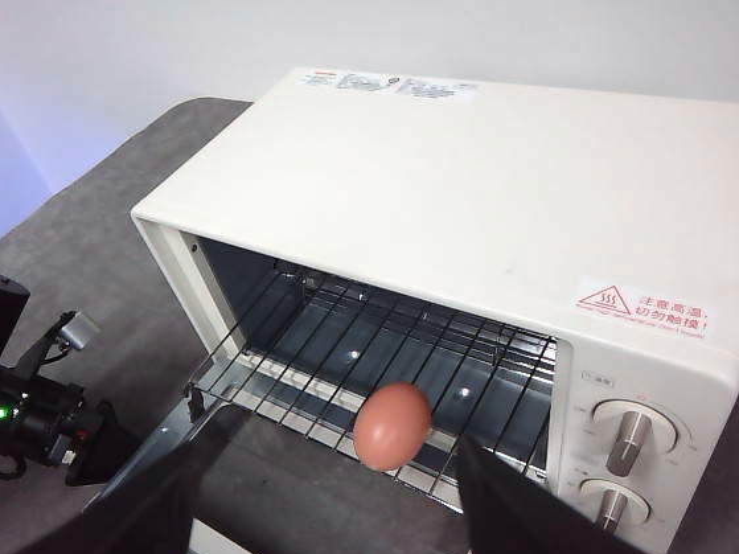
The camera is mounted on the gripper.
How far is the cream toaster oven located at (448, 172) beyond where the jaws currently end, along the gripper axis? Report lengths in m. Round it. around 0.26 m
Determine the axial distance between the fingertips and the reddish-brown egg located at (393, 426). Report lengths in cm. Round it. around 22 cm
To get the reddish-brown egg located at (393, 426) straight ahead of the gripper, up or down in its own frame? down
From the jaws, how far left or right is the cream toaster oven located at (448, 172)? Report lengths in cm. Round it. right: 7 cm
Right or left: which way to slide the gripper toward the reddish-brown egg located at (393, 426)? right
